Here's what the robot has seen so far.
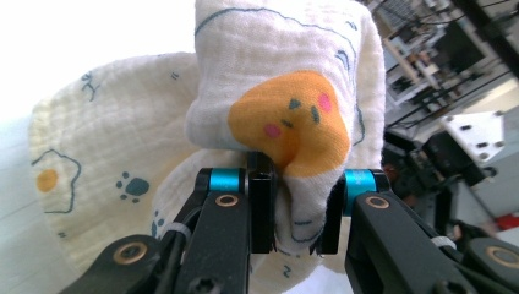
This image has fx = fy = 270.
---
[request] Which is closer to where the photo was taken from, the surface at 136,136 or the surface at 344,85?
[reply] the surface at 344,85
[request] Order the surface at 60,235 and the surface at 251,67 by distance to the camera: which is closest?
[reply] the surface at 251,67
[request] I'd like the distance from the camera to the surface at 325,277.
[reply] 27.6 cm
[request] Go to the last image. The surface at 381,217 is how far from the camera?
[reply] 6.6 cm
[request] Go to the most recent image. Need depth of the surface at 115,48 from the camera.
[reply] 24.8 cm
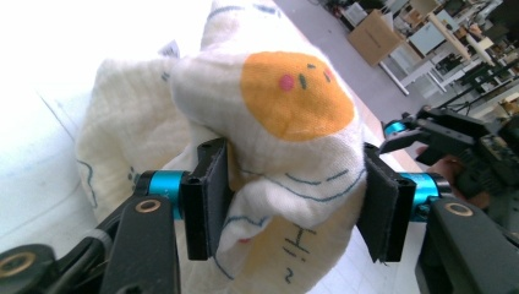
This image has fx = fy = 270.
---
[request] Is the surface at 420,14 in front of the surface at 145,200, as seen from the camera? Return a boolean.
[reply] false
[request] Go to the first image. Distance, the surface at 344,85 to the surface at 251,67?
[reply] 3.0 cm
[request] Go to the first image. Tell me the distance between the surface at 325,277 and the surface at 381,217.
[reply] 24.4 cm
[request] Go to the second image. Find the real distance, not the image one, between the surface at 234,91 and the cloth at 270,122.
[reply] 1.5 cm
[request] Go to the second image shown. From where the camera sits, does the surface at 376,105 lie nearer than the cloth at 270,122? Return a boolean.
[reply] false
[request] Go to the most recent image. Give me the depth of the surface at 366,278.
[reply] 22.8 cm
